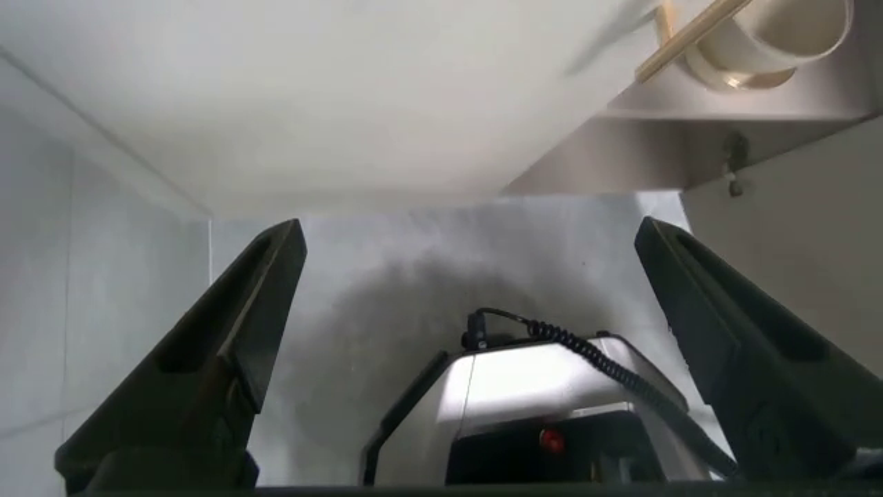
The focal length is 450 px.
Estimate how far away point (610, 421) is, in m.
0.570
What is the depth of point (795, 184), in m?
0.586
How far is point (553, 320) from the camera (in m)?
0.817
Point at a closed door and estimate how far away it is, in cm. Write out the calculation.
Pixel: (345, 95)
Edges: (71, 108), (604, 108)
Span in the image = 604 - 71 = 533 px
True span: about 34.4 cm
Depth = focal length * true span / span in the image = 450 * 34.4 / 533 = 29.0 cm
